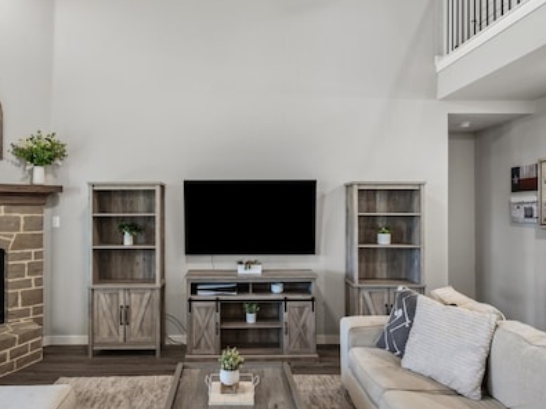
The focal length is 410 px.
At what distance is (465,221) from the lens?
211 inches

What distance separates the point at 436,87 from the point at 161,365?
3.91 meters

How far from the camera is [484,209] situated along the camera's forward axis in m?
5.21

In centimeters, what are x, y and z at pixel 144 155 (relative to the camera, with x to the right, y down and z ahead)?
(-136, -51, 417)

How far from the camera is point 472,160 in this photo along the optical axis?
5.41 meters

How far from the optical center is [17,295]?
3698 mm

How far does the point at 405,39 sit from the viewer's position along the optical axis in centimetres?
443

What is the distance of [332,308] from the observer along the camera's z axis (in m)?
4.39

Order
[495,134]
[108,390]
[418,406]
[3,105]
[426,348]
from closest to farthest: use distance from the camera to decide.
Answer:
[418,406], [426,348], [108,390], [3,105], [495,134]

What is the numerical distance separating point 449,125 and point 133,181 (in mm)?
3637

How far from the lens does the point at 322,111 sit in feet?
14.3

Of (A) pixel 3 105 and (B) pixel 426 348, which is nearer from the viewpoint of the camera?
(B) pixel 426 348

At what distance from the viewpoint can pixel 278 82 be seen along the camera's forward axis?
14.1ft

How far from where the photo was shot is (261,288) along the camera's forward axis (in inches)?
164

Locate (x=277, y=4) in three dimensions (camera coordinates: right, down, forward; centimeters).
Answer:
(3, -210, 428)

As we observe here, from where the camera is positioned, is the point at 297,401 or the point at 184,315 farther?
the point at 184,315

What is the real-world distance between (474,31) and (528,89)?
73 cm

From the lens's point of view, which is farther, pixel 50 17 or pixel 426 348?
pixel 50 17

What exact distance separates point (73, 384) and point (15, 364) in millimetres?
710

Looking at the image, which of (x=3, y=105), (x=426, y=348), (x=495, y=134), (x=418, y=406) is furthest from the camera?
(x=495, y=134)

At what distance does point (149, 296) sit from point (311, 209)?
1.80 m

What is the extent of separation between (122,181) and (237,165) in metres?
1.18

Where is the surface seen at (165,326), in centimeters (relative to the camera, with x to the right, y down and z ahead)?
(-113, 127, 419)
